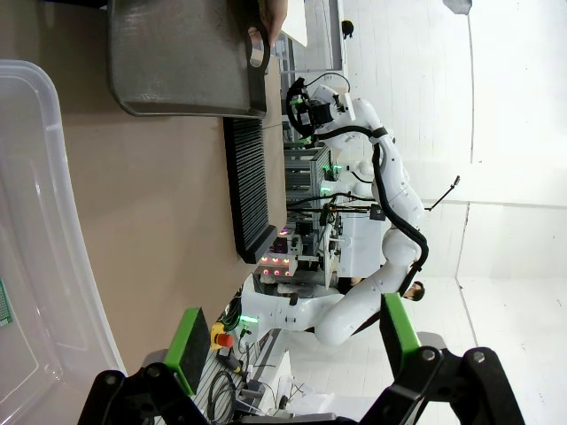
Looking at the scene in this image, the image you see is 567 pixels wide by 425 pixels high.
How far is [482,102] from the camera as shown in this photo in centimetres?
366.9

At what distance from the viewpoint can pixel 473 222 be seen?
434.3cm

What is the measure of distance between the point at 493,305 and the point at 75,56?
5.217 m

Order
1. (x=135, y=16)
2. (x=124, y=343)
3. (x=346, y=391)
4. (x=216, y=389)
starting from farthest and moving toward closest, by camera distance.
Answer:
(x=346, y=391)
(x=216, y=389)
(x=124, y=343)
(x=135, y=16)

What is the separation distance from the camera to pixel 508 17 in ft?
10.010

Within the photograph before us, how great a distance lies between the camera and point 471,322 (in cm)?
374.1

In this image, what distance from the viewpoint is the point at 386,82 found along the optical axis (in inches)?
155.55

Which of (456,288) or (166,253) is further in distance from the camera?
(456,288)

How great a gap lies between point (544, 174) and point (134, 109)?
5.397 meters

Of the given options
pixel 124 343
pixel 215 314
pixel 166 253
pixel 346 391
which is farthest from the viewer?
pixel 346 391

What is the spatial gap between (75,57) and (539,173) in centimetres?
541.6

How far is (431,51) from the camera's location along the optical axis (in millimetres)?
3607

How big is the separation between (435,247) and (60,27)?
203.97 inches

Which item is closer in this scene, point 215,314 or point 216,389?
point 215,314

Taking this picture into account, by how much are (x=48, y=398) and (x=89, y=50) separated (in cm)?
40.8

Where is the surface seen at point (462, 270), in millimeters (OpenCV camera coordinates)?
(2945, 871, 4663)

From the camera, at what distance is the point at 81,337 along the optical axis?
9.85 inches

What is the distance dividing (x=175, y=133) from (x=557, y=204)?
5.642 m

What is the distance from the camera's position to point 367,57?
3.883 meters

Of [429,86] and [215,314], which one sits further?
[429,86]

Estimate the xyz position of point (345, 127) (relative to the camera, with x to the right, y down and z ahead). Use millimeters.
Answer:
(171, -244, 843)

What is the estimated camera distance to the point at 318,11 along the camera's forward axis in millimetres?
3361

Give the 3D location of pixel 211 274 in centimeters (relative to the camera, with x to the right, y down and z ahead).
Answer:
(-14.8, 11.6, 64.3)
